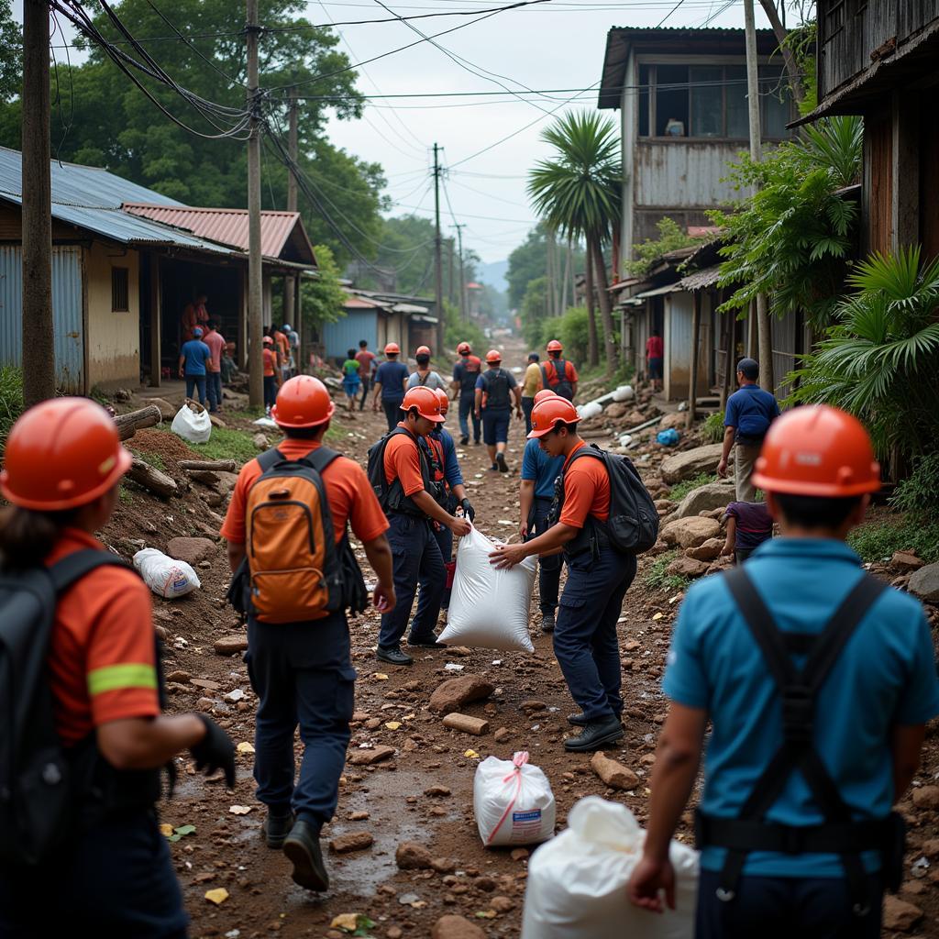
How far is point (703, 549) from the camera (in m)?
9.27
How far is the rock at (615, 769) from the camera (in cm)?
508.6
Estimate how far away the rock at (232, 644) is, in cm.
753.5
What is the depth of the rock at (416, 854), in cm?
433.2
